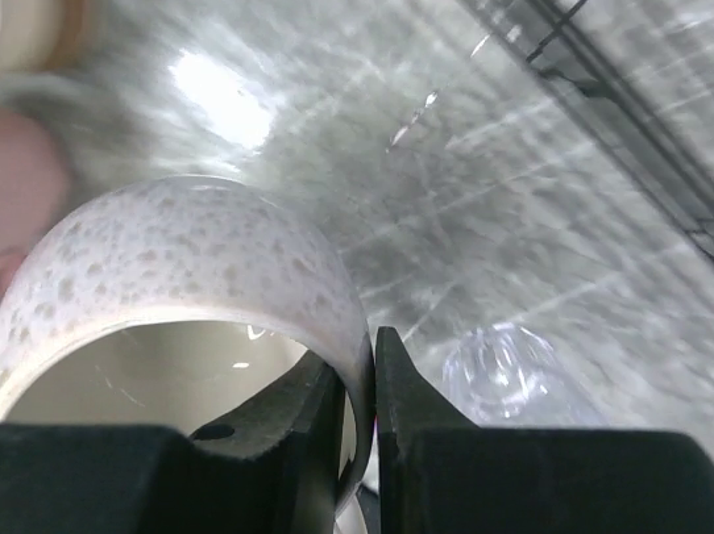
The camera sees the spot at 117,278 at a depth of 98 millimeters.
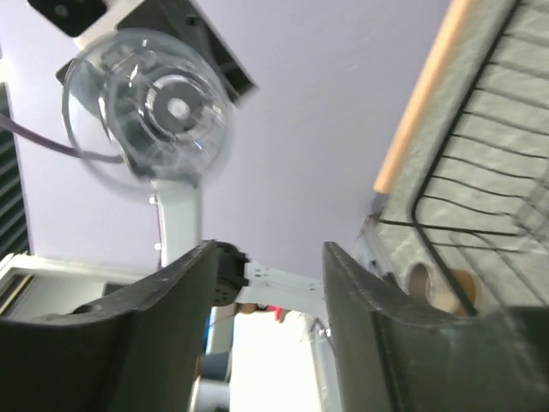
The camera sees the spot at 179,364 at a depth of 90 millimeters.
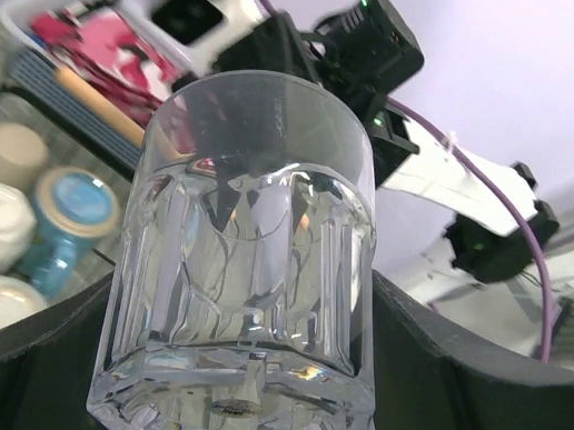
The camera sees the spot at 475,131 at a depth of 814 millimeters.
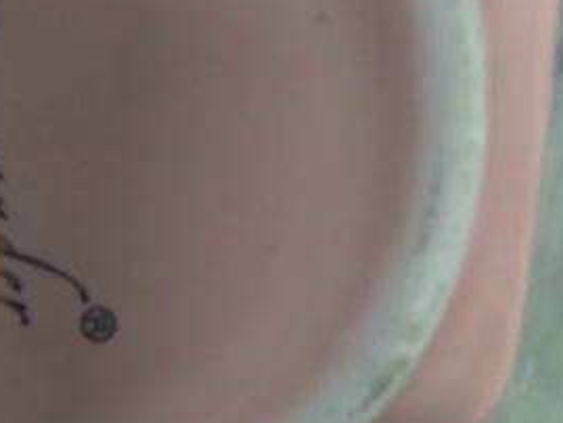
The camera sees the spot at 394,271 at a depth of 56 millimeters.
